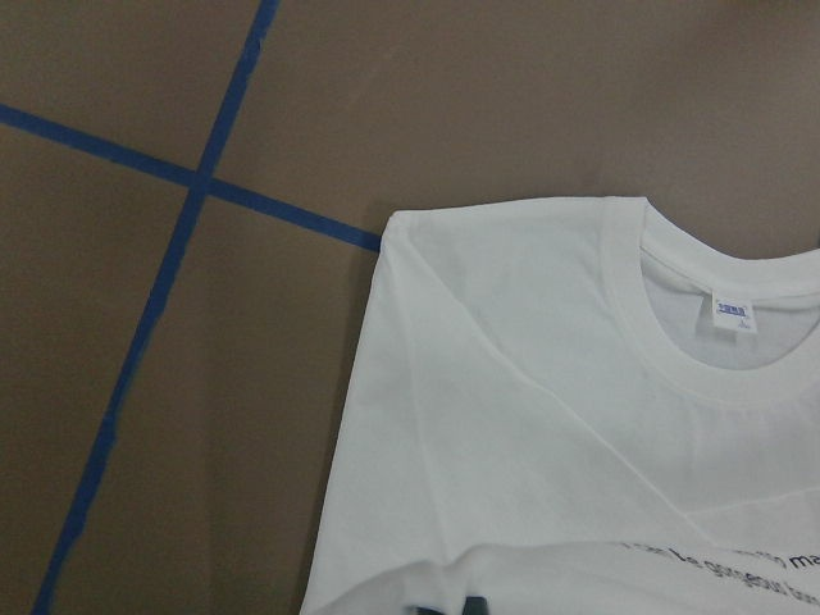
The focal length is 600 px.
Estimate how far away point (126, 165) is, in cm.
33.2
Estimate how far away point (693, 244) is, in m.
0.386
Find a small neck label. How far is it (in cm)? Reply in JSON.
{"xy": [733, 314], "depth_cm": 38.5}
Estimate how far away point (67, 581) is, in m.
0.305
